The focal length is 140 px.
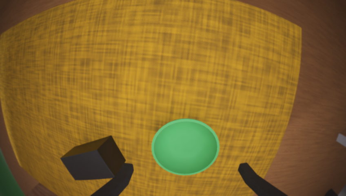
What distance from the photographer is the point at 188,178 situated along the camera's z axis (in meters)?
0.206

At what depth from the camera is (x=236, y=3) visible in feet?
0.476

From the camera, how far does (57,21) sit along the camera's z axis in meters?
0.165

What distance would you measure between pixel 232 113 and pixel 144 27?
16.1 centimetres

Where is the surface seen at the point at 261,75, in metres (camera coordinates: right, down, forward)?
(0.121, -0.031, 0.163)

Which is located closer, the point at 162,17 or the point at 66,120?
the point at 162,17

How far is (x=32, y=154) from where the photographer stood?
250 millimetres

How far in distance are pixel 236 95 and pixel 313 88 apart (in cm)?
114.5

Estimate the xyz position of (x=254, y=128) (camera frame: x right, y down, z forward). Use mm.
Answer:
(120, 45, 180)

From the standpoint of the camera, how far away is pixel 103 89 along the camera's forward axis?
18.4cm

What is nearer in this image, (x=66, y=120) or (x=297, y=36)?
(x=297, y=36)

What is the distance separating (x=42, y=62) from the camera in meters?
0.183

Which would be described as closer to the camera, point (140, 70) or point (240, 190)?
point (140, 70)

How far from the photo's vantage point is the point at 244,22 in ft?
0.494

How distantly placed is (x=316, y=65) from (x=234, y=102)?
117.9 cm

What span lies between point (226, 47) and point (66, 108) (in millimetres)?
271

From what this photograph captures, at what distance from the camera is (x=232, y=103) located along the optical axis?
175 mm
